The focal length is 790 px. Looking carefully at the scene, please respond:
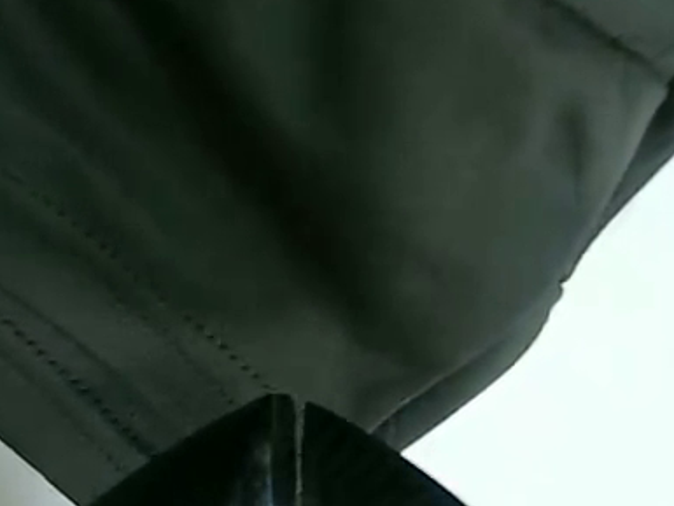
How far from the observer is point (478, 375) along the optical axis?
138 millimetres

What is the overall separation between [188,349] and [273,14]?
0.06m

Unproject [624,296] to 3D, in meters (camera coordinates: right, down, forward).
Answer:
(0.051, 0.008, 0.142)

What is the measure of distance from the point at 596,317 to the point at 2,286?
0.10m

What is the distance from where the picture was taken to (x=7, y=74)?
0.415 feet

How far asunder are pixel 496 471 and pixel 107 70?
10.0 cm

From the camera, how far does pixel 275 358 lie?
139mm

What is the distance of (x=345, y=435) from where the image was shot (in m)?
0.12

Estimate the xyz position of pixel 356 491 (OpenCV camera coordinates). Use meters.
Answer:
(0.003, 0.032, 0.106)

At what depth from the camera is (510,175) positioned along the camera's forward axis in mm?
118

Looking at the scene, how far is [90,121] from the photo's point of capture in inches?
5.07

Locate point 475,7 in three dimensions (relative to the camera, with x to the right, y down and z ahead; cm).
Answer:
(1.9, -3.3, 10.9)

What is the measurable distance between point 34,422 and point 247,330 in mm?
45

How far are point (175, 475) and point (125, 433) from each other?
0.04 meters

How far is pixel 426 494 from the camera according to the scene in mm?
104

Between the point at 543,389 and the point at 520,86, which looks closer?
the point at 520,86

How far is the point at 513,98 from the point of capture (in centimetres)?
11.3

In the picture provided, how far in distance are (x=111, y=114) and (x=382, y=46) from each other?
0.05 meters

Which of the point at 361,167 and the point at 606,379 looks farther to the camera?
the point at 606,379

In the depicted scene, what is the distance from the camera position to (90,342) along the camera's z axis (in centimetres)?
14.0
